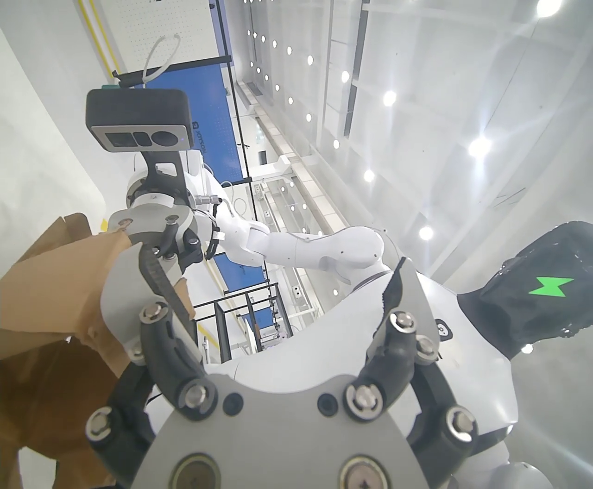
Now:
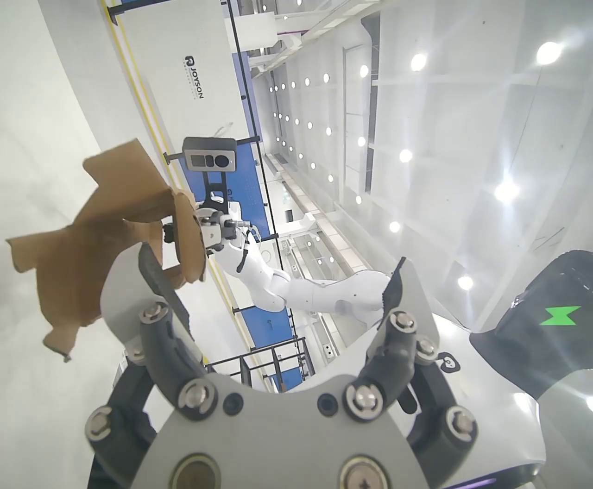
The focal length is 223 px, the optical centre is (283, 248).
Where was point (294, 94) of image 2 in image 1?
[273, 9]
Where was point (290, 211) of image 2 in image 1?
[263, 152]
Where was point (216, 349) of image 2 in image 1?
[188, 295]
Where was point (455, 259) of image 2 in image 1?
[420, 211]
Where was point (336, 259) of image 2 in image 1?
[309, 206]
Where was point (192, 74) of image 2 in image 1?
out of view
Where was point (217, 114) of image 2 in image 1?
[177, 24]
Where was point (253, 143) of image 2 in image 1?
[223, 66]
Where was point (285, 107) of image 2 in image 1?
[261, 24]
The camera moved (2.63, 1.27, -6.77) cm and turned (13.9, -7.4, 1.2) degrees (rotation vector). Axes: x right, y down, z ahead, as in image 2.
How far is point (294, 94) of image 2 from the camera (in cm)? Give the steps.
Match in image 1: (273, 9)
Lens distortion: too large to triangulate
Estimated depth ≈ 705.2 cm
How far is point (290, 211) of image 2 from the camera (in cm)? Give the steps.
Match in image 1: (263, 152)
Lens distortion: small
Without the rotation = (263, 152) rotated by (-13.9, 7.4, -1.2) degrees = (291, 211)
Shift in x = 291 - 290 = 1 px, too small to triangulate
Estimated depth ≈ 746.9 cm
